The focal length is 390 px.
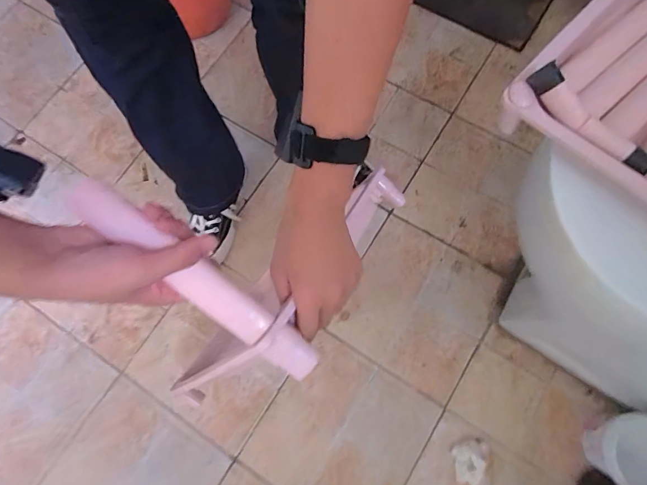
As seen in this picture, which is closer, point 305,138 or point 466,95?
point 305,138

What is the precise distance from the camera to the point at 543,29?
3.160 feet

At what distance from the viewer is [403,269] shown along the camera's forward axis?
2.749 ft

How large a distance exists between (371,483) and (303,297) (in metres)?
0.56

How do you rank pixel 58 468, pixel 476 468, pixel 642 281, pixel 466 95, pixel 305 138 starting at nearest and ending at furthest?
pixel 305 138 → pixel 642 281 → pixel 476 468 → pixel 58 468 → pixel 466 95

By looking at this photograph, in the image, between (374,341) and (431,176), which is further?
(431,176)

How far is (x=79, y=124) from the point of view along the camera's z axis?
39.37 inches

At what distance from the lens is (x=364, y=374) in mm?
794

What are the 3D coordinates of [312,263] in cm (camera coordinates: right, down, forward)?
(-0.9, 1.9, 35.6)

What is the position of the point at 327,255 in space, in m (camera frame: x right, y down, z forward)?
(0.004, 0.011, 0.356)

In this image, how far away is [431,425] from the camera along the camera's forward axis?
74.5cm

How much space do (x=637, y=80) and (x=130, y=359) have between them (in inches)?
38.04

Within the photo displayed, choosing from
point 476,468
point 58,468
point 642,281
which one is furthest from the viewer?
point 58,468

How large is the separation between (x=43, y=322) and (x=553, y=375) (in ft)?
3.46

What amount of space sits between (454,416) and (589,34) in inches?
26.01

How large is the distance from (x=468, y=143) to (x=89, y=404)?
3.254ft

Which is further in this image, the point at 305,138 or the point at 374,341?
the point at 374,341

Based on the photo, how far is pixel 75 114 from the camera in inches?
39.63

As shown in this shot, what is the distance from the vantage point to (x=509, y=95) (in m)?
0.42

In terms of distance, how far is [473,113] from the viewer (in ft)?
3.05

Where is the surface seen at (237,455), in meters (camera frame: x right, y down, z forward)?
(-0.165, 0.411, 0.773)

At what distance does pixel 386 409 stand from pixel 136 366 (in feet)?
1.70

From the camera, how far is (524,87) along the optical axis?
1.358ft
